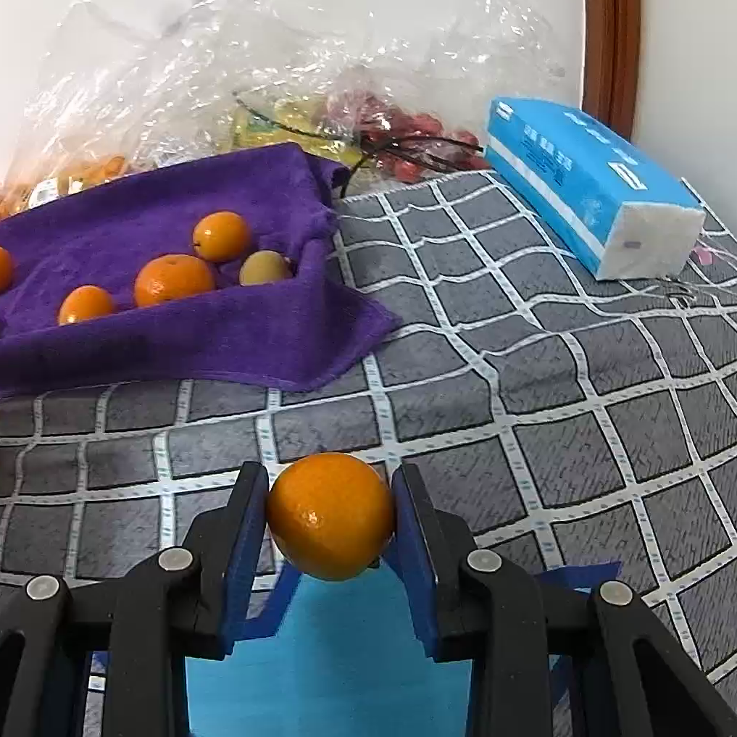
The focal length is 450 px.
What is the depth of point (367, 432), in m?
0.16
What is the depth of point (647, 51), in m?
0.32
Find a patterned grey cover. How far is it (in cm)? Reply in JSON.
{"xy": [673, 430], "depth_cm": 14.0}
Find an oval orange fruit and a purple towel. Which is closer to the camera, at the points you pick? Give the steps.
Oval orange fruit: at (222, 237), depth ≈ 25.1 cm
Purple towel: at (298, 332), depth ≈ 18.6 cm
Comparison: 18.6 < 25.1
Answer: purple towel
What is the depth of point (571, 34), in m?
0.38
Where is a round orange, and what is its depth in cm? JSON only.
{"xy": [330, 509], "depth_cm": 10.3}
